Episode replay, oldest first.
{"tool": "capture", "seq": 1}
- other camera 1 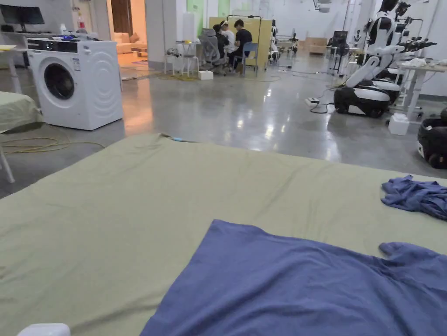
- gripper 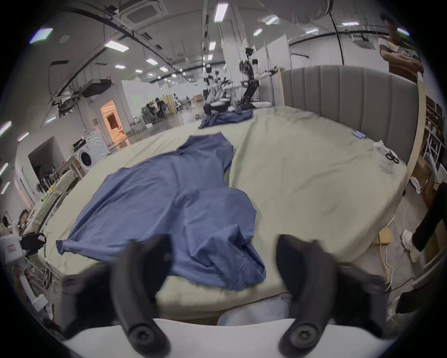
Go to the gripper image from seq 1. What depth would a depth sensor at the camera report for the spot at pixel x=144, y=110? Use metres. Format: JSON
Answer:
{"estimate_m": 5.39}
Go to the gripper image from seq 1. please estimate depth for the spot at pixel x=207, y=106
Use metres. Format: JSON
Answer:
{"estimate_m": 3.68}
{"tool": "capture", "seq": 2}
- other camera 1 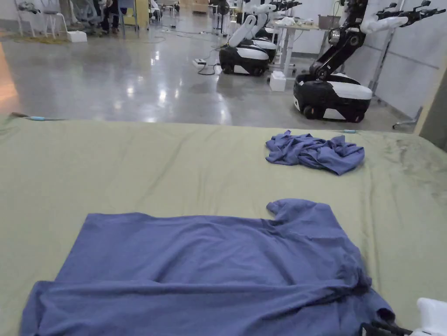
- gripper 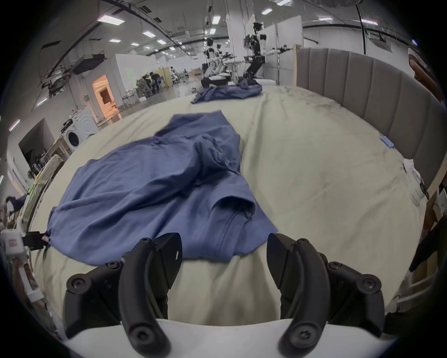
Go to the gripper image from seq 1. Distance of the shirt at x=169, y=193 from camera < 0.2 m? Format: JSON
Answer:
{"estimate": false}
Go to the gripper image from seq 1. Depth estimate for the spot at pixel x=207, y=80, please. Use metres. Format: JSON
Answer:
{"estimate_m": 3.22}
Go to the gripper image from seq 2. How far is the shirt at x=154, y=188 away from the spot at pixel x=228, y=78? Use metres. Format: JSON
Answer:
{"estimate_m": 4.40}
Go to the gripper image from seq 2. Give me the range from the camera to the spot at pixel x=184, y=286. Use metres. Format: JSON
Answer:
{"estimate_m": 0.10}
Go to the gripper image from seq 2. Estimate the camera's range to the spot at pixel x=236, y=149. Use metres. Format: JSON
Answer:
{"estimate_m": 0.23}
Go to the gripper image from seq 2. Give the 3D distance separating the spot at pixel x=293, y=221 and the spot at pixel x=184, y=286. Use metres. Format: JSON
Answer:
{"estimate_m": 0.14}
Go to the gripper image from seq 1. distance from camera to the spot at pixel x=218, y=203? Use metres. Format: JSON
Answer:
{"estimate_m": 0.23}
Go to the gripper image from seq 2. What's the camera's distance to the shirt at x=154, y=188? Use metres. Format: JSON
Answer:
{"estimate_m": 0.17}
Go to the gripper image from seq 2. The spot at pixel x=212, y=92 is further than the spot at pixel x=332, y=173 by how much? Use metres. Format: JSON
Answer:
{"estimate_m": 0.36}
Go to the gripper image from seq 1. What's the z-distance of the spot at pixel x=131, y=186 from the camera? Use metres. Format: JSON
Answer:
{"estimate_m": 0.37}
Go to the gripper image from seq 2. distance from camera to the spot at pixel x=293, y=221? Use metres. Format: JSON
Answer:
{"estimate_m": 0.14}
